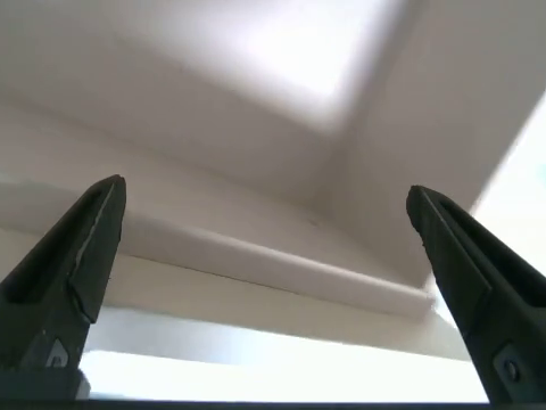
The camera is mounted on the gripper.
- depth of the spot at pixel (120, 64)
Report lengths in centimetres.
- It's 23.2 centimetres away.
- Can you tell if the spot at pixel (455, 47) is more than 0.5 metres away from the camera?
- no
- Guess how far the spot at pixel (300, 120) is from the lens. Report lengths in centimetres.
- It's roughly 29.1 centimetres from the lens.
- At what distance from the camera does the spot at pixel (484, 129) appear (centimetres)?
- 21.4 centimetres.
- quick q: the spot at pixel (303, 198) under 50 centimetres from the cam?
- yes
